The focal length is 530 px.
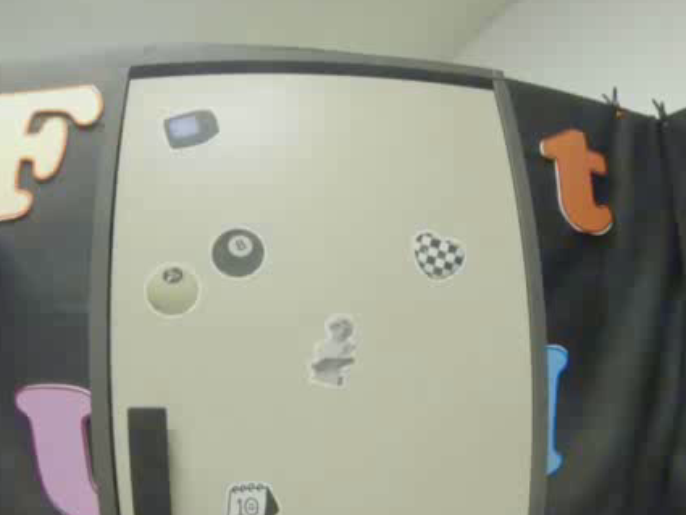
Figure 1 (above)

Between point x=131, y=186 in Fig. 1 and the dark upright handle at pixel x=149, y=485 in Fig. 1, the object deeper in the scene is point x=131, y=186 in Fig. 1.
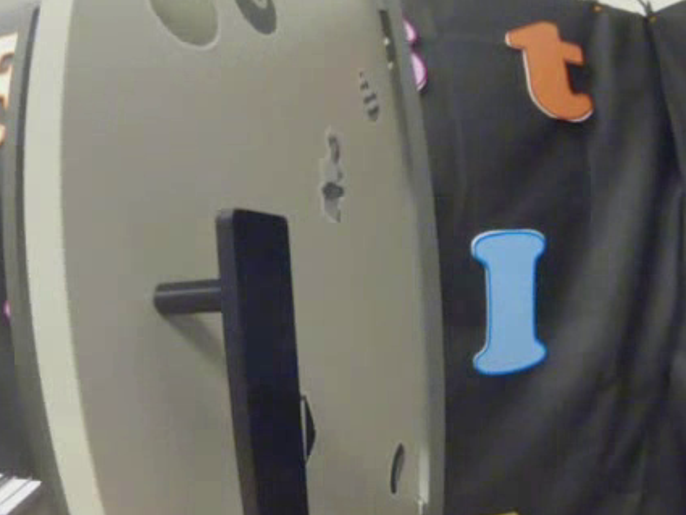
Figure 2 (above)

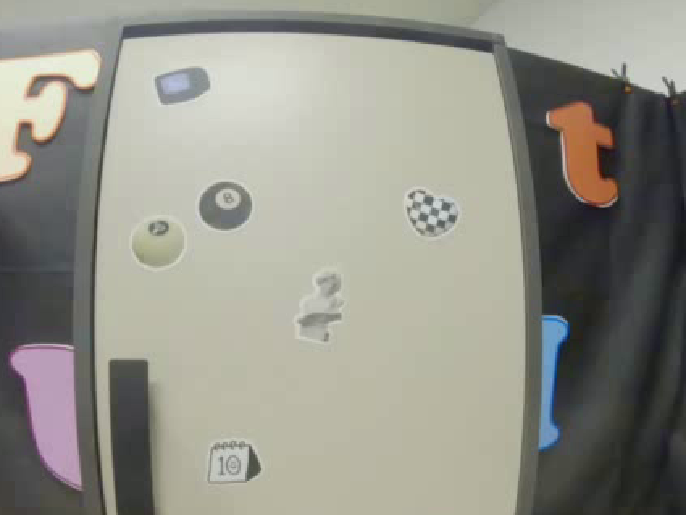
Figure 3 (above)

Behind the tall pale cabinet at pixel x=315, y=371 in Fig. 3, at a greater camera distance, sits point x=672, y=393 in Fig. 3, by 61 cm.
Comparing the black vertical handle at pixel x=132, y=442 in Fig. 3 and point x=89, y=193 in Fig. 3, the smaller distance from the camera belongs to the black vertical handle at pixel x=132, y=442 in Fig. 3.
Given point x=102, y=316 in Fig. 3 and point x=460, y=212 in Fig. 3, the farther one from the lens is point x=460, y=212 in Fig. 3.
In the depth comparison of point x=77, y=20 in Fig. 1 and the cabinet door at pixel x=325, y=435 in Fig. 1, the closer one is the cabinet door at pixel x=325, y=435 in Fig. 1.
